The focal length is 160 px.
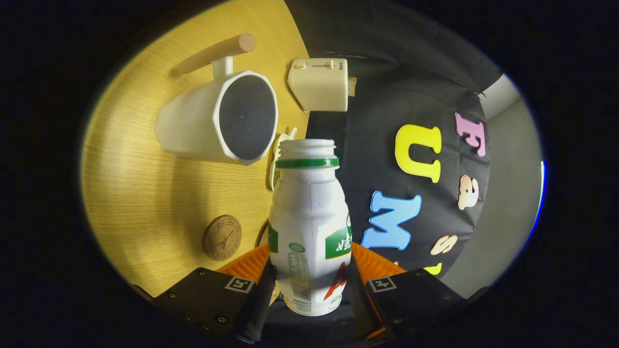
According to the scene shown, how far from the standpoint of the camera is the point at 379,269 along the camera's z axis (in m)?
0.09

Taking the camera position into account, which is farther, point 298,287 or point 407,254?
point 407,254

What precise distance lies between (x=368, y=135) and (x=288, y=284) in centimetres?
77.4

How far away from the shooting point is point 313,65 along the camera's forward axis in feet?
1.03

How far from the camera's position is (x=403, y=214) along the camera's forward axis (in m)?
0.72

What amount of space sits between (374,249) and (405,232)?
20.6cm

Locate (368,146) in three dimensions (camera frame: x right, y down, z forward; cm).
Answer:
(26.8, -18.8, 72.7)

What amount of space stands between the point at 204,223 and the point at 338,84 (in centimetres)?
43.9

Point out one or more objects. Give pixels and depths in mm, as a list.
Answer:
- bottle (309, 227): 82 mm
- cup (217, 118): 70 mm

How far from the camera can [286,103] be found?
418mm

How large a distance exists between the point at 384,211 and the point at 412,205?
0.552 feet

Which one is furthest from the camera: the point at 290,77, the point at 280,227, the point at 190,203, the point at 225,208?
the point at 290,77

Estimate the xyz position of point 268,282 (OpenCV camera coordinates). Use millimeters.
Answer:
(-32, 82, 85)

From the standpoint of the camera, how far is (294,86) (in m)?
0.36

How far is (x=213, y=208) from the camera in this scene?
0.20 meters

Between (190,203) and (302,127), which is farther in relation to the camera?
(302,127)

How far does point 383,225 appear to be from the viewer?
29.06 inches

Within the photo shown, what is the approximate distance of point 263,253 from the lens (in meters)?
0.11
